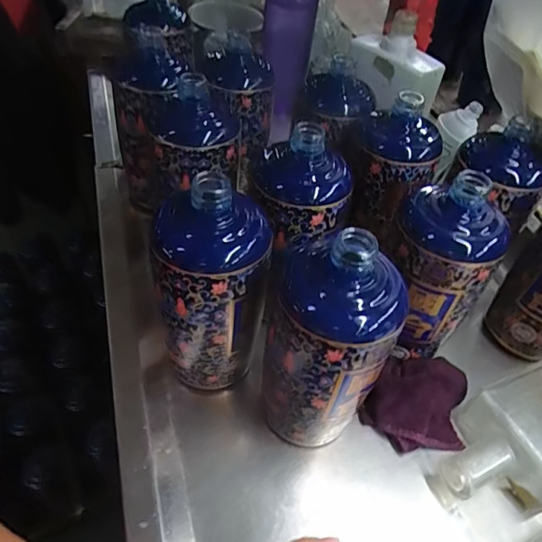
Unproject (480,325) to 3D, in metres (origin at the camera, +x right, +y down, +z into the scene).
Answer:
(0.221, 0.058, 0.481)

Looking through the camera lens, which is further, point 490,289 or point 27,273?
point 27,273

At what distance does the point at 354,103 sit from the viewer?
0.451m

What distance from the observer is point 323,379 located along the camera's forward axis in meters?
0.282

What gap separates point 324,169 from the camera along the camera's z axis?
13.76 inches

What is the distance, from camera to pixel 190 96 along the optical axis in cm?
38.2

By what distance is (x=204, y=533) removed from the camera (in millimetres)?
319

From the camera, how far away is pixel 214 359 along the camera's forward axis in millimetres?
349

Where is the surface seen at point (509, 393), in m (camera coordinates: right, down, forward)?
(0.194, 0.099, 0.370)

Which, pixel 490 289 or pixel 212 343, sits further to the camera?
pixel 490 289

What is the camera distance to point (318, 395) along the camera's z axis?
295mm

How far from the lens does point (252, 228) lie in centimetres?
30.2

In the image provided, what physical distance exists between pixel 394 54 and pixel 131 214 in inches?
14.10

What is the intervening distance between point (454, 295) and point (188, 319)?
0.633ft

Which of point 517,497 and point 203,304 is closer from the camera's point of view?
point 203,304

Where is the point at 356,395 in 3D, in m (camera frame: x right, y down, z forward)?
(0.057, 0.083, 0.305)

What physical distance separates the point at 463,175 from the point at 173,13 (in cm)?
42.2

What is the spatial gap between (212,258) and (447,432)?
25.0cm

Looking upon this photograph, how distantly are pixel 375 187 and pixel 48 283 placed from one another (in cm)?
85.6

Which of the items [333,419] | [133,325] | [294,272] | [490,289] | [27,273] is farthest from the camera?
[27,273]

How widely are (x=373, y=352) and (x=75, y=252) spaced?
0.952 m

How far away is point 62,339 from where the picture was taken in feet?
2.956

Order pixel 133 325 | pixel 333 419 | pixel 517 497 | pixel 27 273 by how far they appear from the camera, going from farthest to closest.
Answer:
1. pixel 27 273
2. pixel 133 325
3. pixel 517 497
4. pixel 333 419
